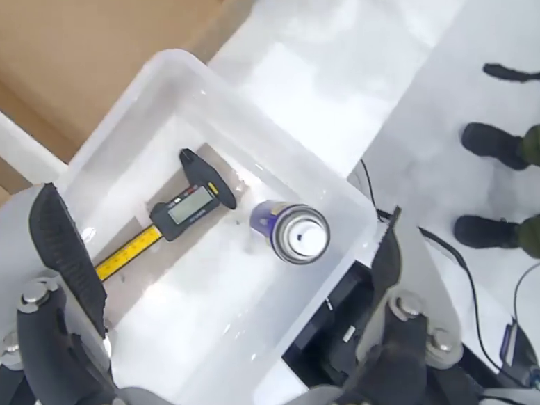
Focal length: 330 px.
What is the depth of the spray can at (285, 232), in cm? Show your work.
Actual span: about 4.0 cm
Edge pixels: (271, 246), (313, 208)
Span in the image = sqrt((313 - 271)^2 + (246 - 208)^2) = 57 px
Distance from the camera = focal length * actual span / span in the image = 330 * 4.0 / 57 = 23.2 cm
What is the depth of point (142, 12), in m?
0.314
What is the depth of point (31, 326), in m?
0.079
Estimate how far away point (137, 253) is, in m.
0.307
